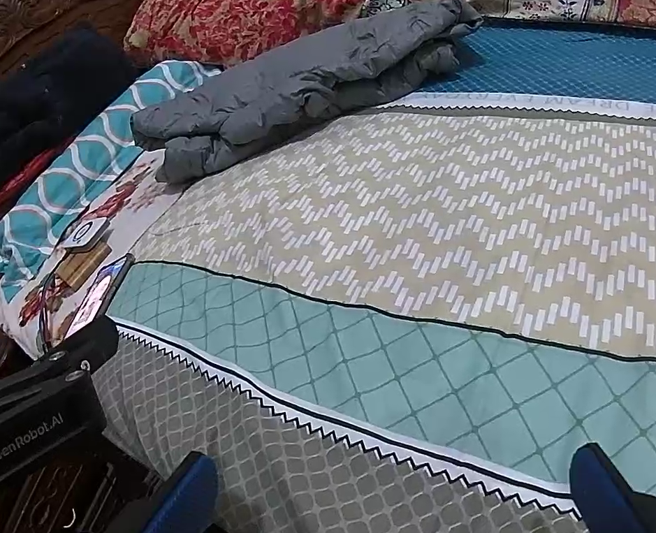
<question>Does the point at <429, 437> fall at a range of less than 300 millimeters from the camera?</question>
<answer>yes</answer>
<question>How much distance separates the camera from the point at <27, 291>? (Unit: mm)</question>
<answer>623 millimeters</answer>
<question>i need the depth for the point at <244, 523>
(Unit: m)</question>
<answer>0.218 meters</answer>
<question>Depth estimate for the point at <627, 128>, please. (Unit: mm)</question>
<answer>335 millimeters</answer>
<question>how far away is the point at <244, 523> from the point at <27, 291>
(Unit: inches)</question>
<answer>25.2 inches</answer>
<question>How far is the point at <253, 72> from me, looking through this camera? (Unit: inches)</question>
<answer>21.9 inches</answer>
